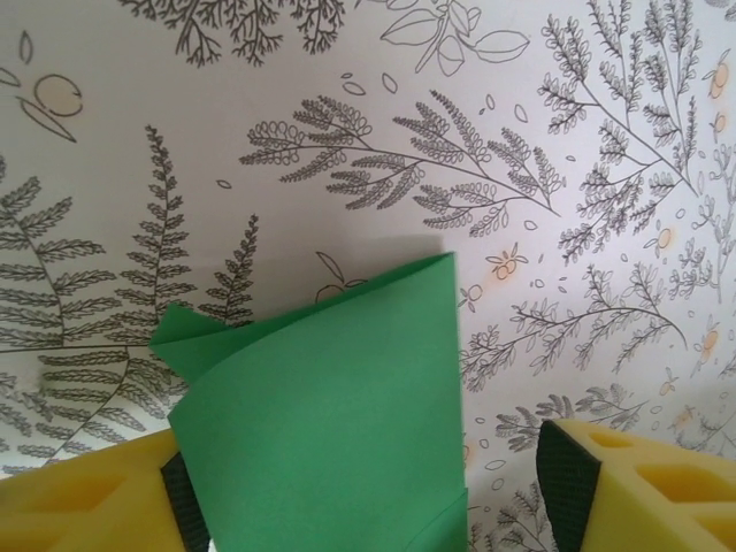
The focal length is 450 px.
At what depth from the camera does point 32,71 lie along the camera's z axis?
0.264ft

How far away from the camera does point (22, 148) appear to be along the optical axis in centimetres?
8.3

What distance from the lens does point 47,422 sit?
0.097 metres

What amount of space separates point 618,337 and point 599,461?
0.150m

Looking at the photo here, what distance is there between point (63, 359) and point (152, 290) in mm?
23

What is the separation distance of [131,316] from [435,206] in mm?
85

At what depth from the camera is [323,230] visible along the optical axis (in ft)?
0.383

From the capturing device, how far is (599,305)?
18.6cm

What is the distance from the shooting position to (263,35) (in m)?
0.097

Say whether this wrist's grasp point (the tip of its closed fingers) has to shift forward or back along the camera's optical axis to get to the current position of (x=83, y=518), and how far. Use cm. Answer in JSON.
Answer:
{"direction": "back", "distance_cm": 3.5}

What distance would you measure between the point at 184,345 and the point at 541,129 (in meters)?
0.124

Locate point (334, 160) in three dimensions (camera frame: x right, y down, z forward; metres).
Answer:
(-0.010, -0.029, 0.113)

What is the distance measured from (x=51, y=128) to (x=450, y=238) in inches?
4.00

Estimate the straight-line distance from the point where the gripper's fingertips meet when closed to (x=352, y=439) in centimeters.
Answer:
1.7

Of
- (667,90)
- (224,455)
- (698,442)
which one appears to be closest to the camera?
(224,455)

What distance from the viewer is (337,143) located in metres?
0.112

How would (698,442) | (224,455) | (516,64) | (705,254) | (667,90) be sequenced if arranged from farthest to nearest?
(698,442), (705,254), (667,90), (516,64), (224,455)

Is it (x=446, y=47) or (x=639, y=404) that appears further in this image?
(x=639, y=404)

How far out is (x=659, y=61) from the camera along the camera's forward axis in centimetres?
16.3

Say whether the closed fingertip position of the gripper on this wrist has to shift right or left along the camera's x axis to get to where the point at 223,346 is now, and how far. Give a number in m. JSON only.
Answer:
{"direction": "left", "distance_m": 0.038}

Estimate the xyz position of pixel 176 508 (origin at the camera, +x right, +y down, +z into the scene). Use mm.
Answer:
(-32, 39, 74)

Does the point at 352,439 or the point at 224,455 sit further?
the point at 352,439

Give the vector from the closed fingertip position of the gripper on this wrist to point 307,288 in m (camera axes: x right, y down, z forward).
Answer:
(-0.019, -0.031, 0.025)

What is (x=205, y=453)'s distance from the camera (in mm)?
84

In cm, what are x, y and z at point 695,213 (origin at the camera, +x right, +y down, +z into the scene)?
(14.9, -2.9, 20.4)

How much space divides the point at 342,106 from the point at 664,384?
0.227 metres

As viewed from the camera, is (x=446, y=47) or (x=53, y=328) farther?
(x=446, y=47)
